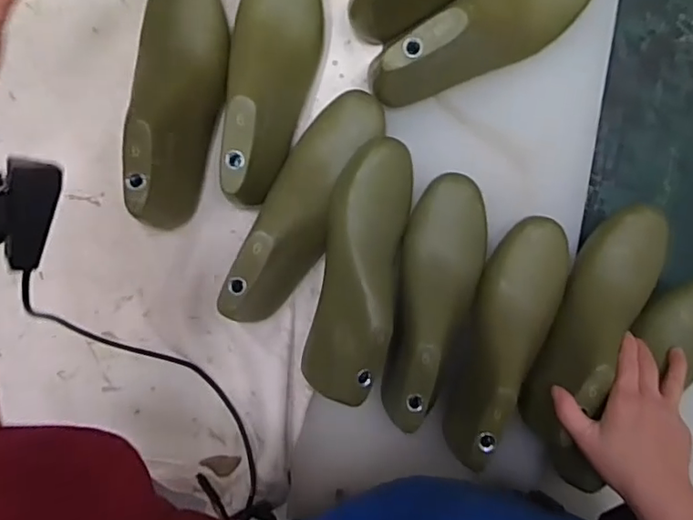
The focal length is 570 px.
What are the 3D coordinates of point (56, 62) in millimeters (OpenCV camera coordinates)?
(-274, -187, 557)

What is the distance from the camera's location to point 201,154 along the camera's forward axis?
0.538 m

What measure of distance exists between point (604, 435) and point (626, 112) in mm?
339

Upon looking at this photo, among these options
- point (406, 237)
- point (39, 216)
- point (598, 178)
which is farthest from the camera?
point (598, 178)

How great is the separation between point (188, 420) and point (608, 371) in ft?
1.275

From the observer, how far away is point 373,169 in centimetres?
49.3

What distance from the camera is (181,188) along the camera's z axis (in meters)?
0.520

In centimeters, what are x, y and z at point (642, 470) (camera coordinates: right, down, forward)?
(22.6, 16.1, 42.1)

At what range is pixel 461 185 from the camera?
1.679 feet

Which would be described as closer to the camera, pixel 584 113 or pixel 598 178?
pixel 584 113

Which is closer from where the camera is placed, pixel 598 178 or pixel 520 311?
pixel 520 311

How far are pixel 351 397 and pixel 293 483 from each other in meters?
0.155

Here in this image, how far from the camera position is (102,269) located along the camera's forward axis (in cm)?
56.0

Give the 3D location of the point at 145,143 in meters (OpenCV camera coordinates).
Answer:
(-0.164, -0.095, 0.475)

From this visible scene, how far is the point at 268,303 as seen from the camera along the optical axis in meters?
0.517

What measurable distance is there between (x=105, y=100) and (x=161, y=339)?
0.234 m

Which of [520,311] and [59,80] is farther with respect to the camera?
[59,80]

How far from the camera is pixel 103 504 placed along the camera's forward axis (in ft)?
1.057

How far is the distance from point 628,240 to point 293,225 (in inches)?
11.74

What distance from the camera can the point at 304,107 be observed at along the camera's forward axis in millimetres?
539

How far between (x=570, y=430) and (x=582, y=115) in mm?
291

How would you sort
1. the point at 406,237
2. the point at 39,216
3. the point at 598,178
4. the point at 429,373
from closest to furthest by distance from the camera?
1. the point at 39,216
2. the point at 429,373
3. the point at 406,237
4. the point at 598,178

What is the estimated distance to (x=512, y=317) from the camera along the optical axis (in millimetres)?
499
